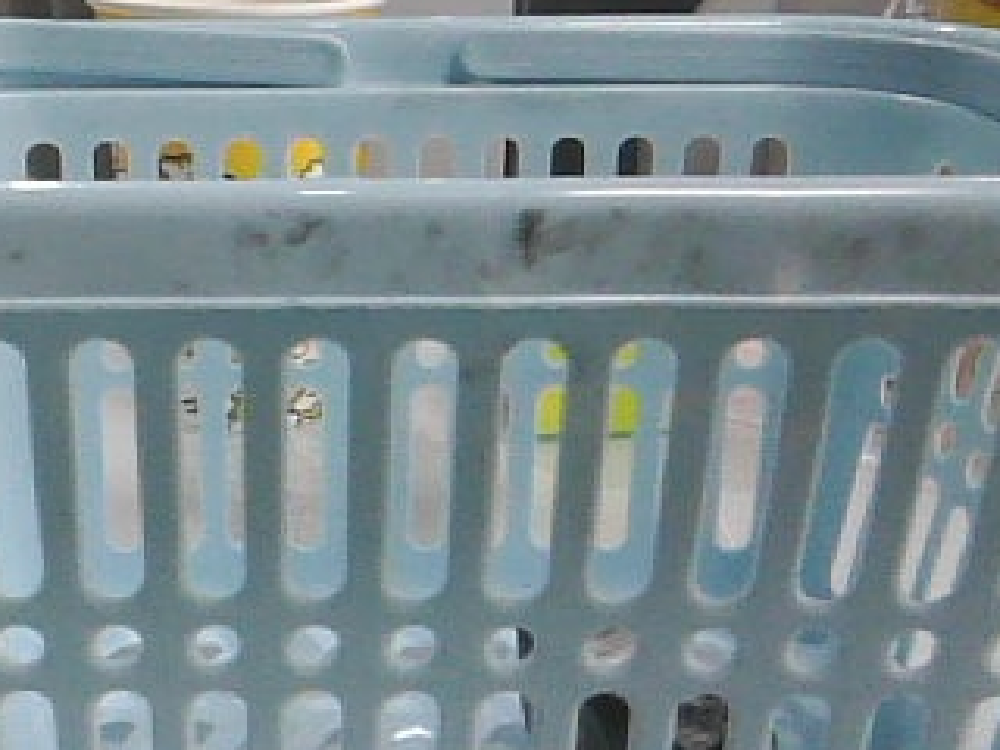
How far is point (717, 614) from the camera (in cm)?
29.1
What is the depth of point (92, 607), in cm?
29.4
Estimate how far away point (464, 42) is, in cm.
44.4
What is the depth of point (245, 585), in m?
0.291
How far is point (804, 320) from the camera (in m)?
0.265
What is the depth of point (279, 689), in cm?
30.1
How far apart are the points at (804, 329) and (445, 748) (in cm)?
10.5
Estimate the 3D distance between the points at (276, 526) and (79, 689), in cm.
5.3
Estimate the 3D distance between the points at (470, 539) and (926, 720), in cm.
10.1
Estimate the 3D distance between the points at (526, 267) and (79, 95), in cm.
24.3
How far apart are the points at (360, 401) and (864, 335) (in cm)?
8.8
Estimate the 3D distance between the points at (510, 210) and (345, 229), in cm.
2.6
